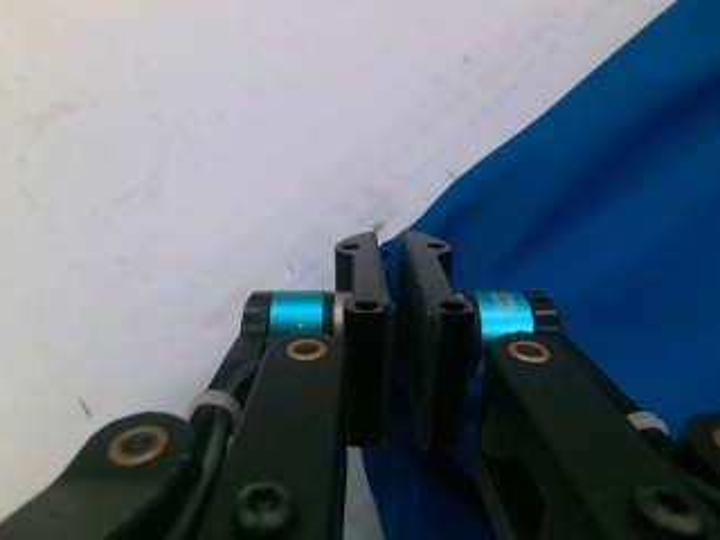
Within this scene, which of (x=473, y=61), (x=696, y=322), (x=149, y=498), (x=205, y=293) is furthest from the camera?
(x=473, y=61)

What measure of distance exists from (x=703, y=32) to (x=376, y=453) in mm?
183

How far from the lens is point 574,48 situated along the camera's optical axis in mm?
190

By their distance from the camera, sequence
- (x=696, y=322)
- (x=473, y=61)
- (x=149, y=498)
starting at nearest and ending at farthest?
(x=149, y=498) → (x=696, y=322) → (x=473, y=61)

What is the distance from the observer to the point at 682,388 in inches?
4.28

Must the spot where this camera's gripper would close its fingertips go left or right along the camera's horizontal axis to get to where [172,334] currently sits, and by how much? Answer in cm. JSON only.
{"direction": "left", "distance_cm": 6.0}

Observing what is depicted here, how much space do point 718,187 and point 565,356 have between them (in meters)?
0.11

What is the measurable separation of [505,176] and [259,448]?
0.375ft

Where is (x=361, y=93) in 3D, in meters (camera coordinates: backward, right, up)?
(-0.179, 0.000, 0.065)

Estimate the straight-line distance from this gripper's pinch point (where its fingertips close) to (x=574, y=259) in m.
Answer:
0.05

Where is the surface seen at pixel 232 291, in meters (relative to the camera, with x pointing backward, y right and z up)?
(-0.142, -0.037, -0.006)

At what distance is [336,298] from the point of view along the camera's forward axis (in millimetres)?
89

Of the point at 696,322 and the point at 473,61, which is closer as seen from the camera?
the point at 696,322

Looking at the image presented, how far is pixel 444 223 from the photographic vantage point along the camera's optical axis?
0.450 feet

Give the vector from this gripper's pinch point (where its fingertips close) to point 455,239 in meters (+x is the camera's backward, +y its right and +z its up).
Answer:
(-0.025, 0.020, 0.010)

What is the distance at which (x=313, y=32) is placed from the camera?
195 millimetres

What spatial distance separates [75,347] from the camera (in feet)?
0.44

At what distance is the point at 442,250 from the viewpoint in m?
0.10

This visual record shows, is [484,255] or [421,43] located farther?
[421,43]

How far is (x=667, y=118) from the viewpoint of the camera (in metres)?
0.15

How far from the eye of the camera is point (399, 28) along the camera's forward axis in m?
0.20

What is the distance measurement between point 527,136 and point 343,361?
0.391 ft

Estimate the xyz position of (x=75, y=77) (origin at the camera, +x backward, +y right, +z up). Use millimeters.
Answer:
(-184, -110, 74)

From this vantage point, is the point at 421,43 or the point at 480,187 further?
the point at 421,43

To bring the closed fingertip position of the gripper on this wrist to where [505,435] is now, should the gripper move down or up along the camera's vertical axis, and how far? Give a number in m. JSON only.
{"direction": "down", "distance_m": 0.022}

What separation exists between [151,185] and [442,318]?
120 millimetres

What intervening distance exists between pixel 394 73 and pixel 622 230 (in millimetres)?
99
